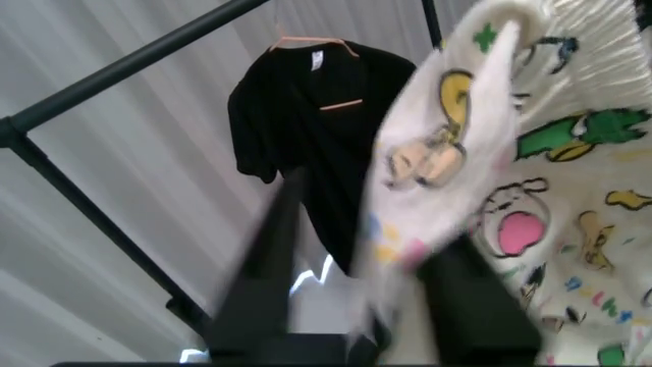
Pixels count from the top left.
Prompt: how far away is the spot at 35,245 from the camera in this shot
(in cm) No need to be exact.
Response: 98 cm

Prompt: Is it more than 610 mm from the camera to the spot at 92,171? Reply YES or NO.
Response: YES

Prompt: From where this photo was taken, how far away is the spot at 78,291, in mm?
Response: 1096 mm

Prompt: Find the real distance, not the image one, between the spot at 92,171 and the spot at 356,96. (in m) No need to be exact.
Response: 0.85 m

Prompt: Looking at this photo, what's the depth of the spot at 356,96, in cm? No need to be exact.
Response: 57 cm

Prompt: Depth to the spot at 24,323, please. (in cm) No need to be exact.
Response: 106 cm

